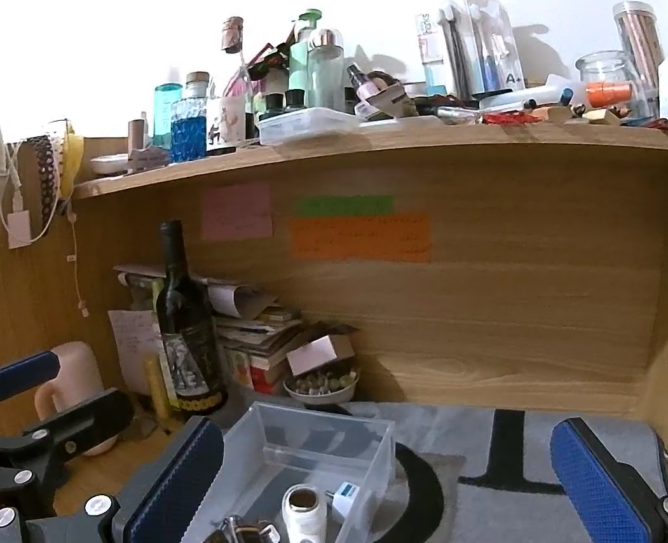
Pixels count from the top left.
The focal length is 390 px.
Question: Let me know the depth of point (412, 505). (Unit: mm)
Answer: Roughly 336 millimeters

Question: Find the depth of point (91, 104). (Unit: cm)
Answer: Roughly 76.3 centimeters

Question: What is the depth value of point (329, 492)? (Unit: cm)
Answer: Roughly 35.7 centimeters

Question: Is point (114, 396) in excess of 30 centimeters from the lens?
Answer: Nope

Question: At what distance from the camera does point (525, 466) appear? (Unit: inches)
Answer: Roughly 14.1 inches

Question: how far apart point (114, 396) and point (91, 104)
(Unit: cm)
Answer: Roughly 93.3 centimeters

